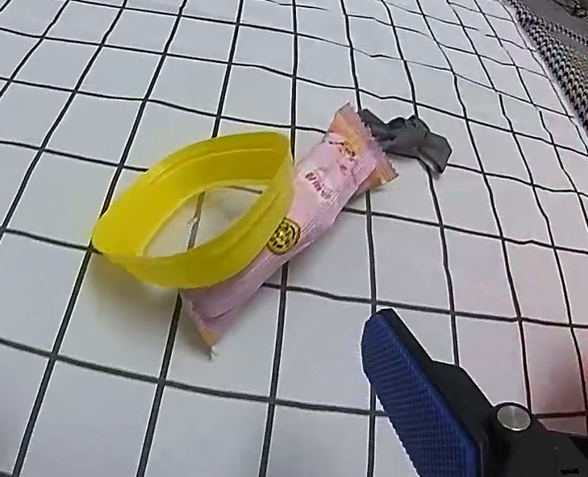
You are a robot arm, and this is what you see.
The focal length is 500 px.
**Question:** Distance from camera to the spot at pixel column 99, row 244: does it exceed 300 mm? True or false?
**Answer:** False.

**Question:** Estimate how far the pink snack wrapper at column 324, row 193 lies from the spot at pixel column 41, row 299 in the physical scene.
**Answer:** 114 mm.

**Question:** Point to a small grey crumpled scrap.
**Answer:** column 413, row 141

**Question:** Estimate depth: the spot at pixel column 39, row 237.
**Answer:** 179 mm.

